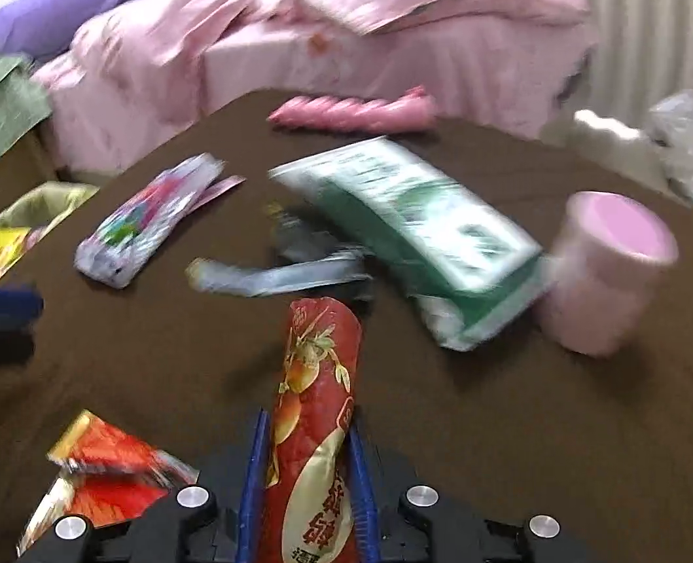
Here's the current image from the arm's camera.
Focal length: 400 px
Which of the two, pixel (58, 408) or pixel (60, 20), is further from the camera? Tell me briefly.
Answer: Pixel (60, 20) is farther.
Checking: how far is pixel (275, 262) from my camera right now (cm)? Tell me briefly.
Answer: 22.6 cm from the camera.
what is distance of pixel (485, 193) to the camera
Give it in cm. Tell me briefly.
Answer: Looks like 27.3 cm.
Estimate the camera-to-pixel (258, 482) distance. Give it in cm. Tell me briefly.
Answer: It's roughly 8.1 cm from the lens.
